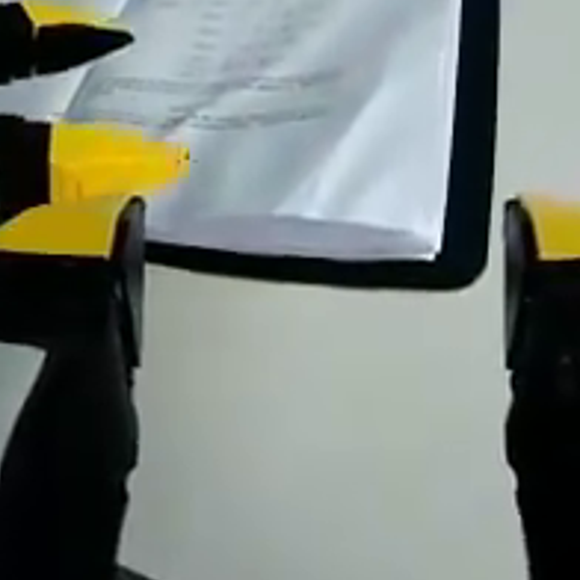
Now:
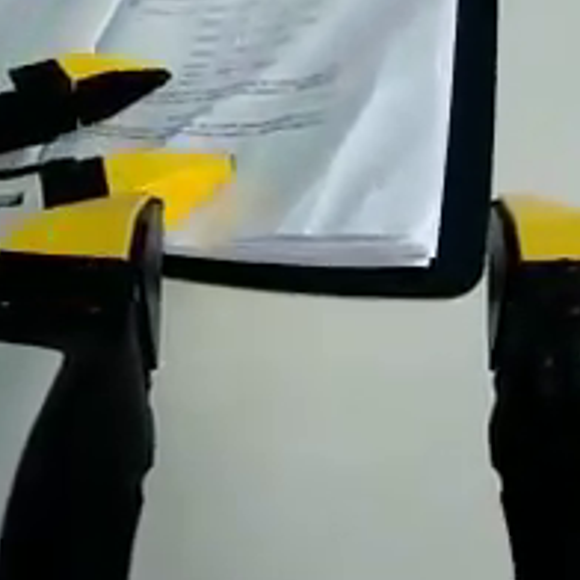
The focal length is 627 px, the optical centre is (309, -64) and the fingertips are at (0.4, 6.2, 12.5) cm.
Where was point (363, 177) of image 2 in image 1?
[365, 171]
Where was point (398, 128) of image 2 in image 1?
[400, 125]
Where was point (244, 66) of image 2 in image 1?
[247, 62]
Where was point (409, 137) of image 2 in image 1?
[412, 134]
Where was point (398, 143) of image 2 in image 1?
[400, 139]
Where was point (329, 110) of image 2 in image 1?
[332, 106]
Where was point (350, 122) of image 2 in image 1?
[353, 118]
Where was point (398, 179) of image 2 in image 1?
[400, 173]
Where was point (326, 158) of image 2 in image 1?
[328, 152]
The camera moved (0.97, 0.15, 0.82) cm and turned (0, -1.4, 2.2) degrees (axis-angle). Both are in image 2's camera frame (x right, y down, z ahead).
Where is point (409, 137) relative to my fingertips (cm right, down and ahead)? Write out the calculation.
Same point in image 1: (412, 134)
Lens distortion: small
With the camera's turn undone = (412, 134) rotated by (0, 1.4, -2.2) degrees = (435, 130)
Shift in x = 435 − 409 = 26 px
Pixels from centre = 435 − 309 = 126 px
Depth = (focal length × move right − pixels from centre × move ahead) / shift = (627 × 0.97 − 126 × 0.82) / 26 = (608.19 − 103.32) / 26 = 504.87 / 26 = 19.4 cm
Right of the camera ≈ 3.3 cm
Down from the camera ≈ 6.5 cm
Offset = (right, down, depth) − fingertips = (3.3, 6.5, 19.4) − (0.4, 6.2, 12.5) = (2.9, 0.3, 6.9) cm
Would the fingertips close on that exact spot? no
